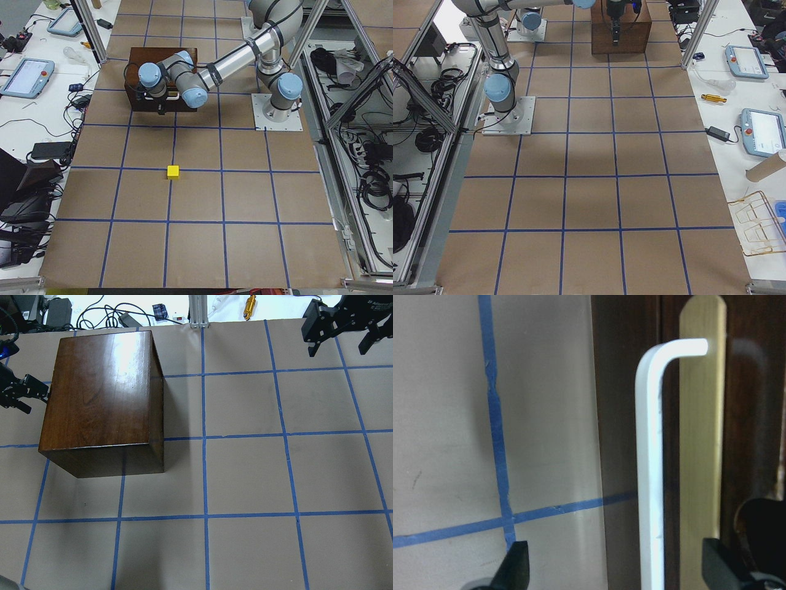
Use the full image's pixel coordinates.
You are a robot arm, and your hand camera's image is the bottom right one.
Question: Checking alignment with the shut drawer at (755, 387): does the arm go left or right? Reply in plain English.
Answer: The shut drawer at (755, 387) lies to the gripper's right.

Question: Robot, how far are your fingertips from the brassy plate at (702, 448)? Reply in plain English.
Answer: Measured from the fingertips, the brassy plate at (702, 448) is 7.3 cm away.

